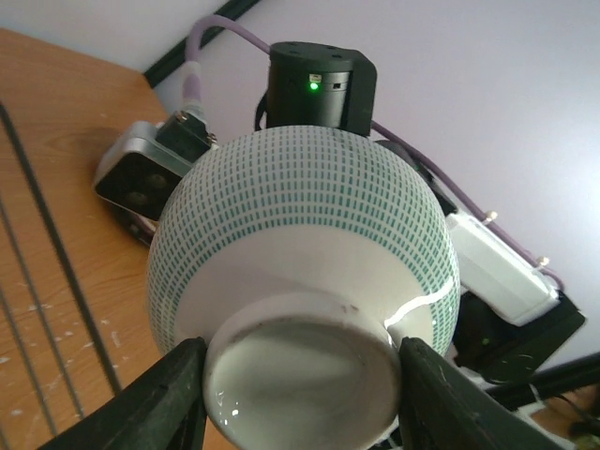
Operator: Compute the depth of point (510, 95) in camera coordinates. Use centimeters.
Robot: 69.1 centimeters
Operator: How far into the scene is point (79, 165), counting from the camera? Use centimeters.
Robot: 51.1 centimeters
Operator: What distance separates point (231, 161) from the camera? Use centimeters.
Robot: 9.5 centimeters
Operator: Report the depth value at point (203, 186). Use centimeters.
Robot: 9.6 centimeters
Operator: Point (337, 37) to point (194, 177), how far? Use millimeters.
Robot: 756 millimeters
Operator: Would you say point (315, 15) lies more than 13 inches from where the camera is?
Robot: yes
